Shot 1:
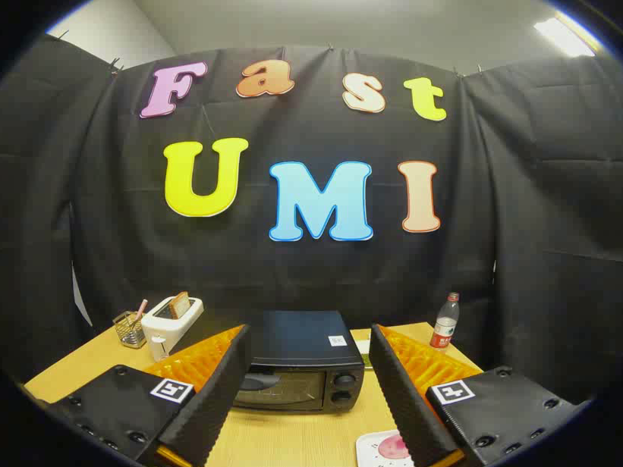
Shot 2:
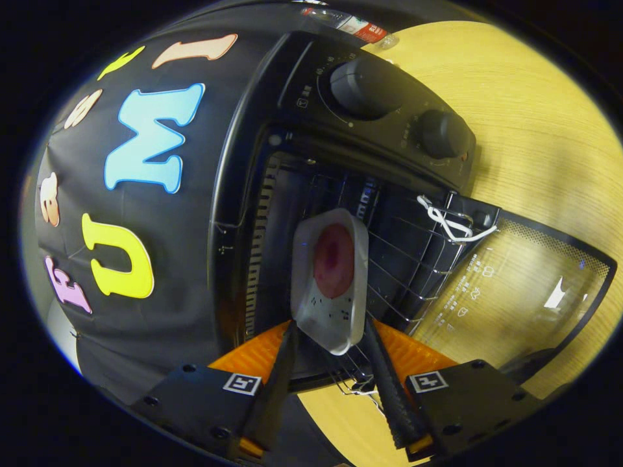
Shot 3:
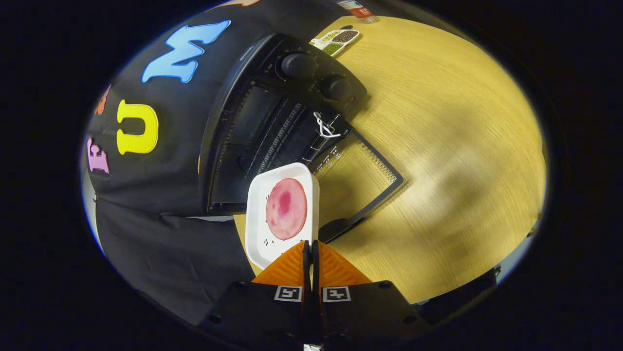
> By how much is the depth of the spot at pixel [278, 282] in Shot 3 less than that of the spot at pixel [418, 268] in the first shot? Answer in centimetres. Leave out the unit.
79.4
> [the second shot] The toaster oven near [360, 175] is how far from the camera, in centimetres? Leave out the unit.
10.9
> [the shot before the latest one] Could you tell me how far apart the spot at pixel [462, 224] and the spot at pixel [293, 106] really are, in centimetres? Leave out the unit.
12.4
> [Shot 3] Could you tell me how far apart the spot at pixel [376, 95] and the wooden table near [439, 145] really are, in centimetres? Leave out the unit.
14.7
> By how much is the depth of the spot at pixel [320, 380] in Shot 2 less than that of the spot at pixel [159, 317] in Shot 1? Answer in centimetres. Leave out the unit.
27.9
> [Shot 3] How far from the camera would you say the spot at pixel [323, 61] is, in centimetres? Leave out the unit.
13.0
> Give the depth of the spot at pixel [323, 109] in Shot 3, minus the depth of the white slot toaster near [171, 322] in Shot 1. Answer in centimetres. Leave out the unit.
-25.7
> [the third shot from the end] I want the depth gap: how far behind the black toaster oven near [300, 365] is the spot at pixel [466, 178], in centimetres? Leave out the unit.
49.5
